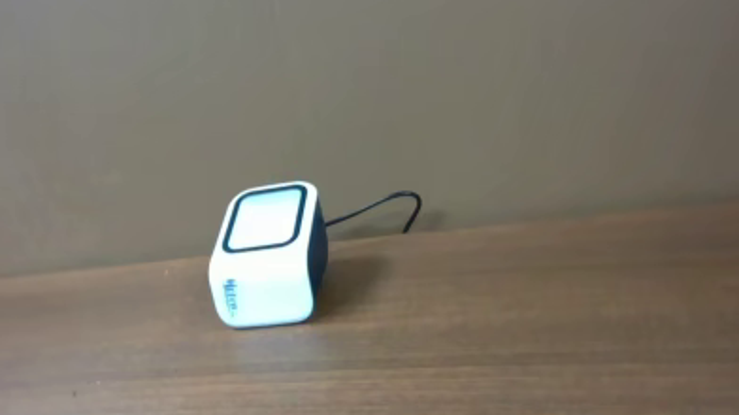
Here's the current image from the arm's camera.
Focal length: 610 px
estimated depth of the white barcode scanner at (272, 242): 52.1 cm.
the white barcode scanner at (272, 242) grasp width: 9.8 cm.
